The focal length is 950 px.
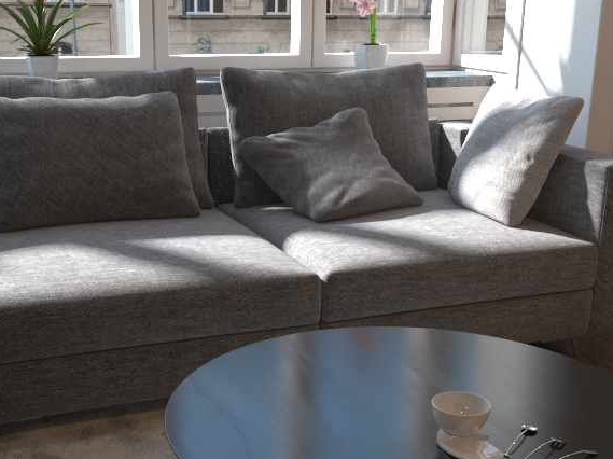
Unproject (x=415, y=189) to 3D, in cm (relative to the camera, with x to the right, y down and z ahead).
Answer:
(41, -15, 361)

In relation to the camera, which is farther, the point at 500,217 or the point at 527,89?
the point at 527,89

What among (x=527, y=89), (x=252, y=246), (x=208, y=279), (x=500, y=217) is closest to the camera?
(x=208, y=279)

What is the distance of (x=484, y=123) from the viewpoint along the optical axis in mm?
3299

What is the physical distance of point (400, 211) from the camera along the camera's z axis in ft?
10.5

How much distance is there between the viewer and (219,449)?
4.73 ft

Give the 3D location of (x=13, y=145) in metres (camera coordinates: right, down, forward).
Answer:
(-0.89, -0.25, 2.90)

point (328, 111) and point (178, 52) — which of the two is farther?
point (178, 52)

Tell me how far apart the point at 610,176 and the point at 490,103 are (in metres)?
0.55

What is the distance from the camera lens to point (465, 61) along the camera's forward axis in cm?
430

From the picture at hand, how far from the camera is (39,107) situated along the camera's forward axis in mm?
2978

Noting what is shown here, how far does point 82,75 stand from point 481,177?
1612mm

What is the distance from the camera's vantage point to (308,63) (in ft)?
13.5

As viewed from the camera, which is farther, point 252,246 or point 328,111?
point 328,111

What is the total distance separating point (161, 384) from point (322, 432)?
1068 mm

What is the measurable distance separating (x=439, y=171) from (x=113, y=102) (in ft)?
4.55

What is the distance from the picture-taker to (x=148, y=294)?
2.44m

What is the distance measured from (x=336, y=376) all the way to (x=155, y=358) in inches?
34.0

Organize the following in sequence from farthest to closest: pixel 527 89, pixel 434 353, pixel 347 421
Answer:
1. pixel 527 89
2. pixel 434 353
3. pixel 347 421

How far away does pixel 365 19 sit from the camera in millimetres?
52070

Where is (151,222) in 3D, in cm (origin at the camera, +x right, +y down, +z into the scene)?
(-49, -2, 301)

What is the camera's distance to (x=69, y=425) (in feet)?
8.35

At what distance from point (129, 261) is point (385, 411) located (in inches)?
47.0
